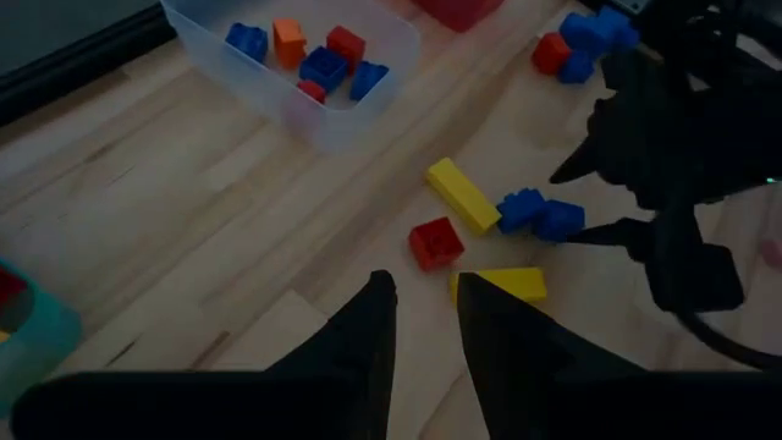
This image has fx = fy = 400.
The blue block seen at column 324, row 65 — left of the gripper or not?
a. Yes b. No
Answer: a
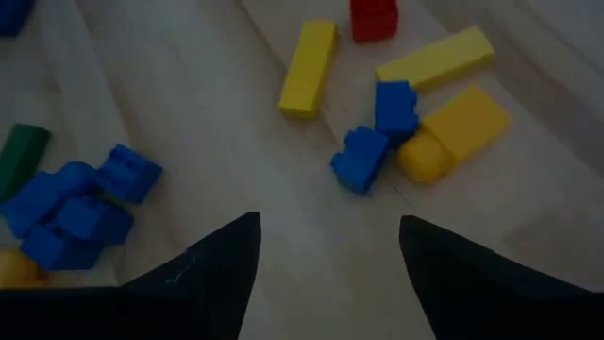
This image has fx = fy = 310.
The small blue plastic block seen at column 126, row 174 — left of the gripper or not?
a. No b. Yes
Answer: b
